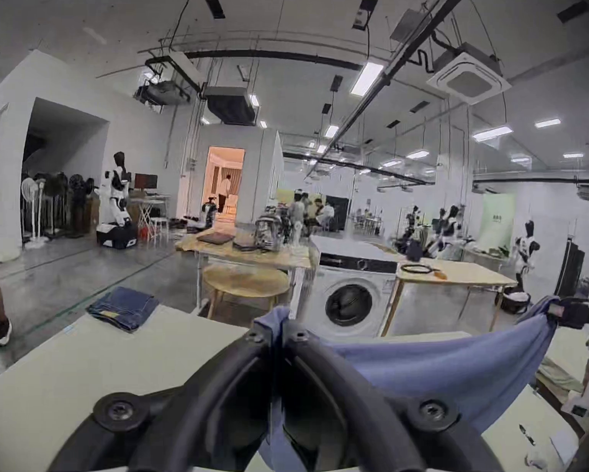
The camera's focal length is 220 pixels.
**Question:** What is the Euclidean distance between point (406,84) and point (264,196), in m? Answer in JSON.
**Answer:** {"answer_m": 5.638}

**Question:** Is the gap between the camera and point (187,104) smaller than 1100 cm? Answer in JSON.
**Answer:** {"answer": true}

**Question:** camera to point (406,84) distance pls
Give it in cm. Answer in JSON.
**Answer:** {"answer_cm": 504.8}

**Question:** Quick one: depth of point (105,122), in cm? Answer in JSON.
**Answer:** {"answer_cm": 295.4}

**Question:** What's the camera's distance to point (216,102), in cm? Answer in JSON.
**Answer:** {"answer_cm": 444.3}

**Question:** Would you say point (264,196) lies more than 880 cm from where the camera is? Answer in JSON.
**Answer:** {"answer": false}

